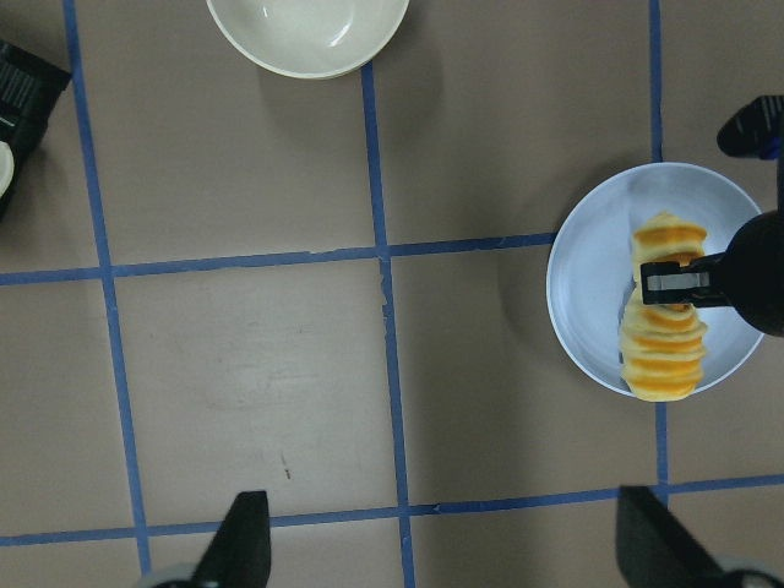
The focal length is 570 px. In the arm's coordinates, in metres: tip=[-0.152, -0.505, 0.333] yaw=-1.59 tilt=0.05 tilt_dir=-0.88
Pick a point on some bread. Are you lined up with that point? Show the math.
Bread: at (663, 349)
Going straight down, the gripper lands at: (397, 330)
Error right in the image ≈ 0.209 m
Error up in the image ≈ -0.013 m
Image right, in the arm's axes = (cos(yaw), sin(yaw)) = (cos(-1.59), sin(-1.59)) = (-0.019, -1.000)
Image up, in the arm's axes = (-sin(yaw), cos(yaw)) = (1.000, -0.019)
Move = error right × image right + error up × image up = 0.209 × (-0.019, -1.000) + (-0.013) × (1.000, -0.019) = (-0.017, -0.209) m
New position = tip + move = (-0.152, -0.505) + (-0.017, -0.209) = (-0.169, -0.714) m
Length of the move = √((-0.017)² + (-0.209)²) = 0.210 m
Lined up (within 0.02 m)? 0.210 ≥ 0.02, so no
